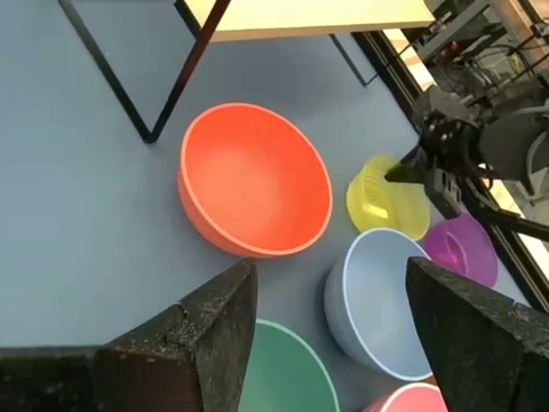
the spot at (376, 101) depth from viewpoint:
622 millimetres
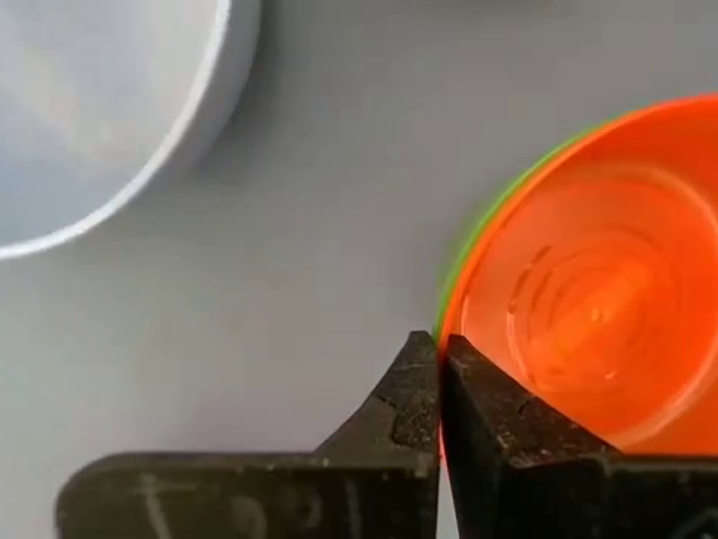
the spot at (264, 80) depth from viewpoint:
172 millimetres
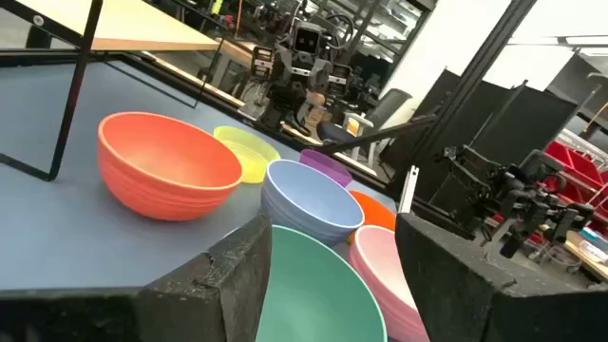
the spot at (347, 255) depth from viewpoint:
458 millimetres
